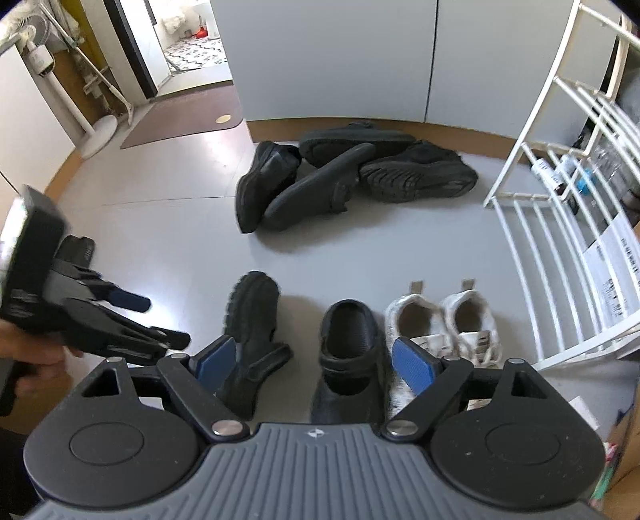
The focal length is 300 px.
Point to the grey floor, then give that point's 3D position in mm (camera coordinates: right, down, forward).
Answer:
(159,223), at (-430, -130, 721)

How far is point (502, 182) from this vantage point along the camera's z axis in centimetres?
55.3

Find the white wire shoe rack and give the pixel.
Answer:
(560, 248)

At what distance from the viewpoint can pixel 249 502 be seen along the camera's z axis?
1.49 inches

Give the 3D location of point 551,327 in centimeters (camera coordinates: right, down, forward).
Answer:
(49.3, 11.9, 47.5)

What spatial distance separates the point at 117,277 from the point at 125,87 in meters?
1.102

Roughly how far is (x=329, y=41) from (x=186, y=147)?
1.969ft

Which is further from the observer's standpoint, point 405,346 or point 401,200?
point 401,200

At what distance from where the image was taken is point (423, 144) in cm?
61.9

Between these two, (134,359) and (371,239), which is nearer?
(134,359)

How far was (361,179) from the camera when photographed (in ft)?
1.995

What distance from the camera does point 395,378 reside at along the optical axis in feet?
1.405

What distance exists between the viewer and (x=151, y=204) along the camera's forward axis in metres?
0.763

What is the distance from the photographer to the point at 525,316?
50.0 cm

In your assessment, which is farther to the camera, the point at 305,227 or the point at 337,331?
the point at 305,227

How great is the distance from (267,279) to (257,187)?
20.9 centimetres

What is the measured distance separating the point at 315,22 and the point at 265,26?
0.111m

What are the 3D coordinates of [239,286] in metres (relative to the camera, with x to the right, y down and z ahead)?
(-0.131, 0.025, 0.486)

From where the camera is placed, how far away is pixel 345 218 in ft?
2.150
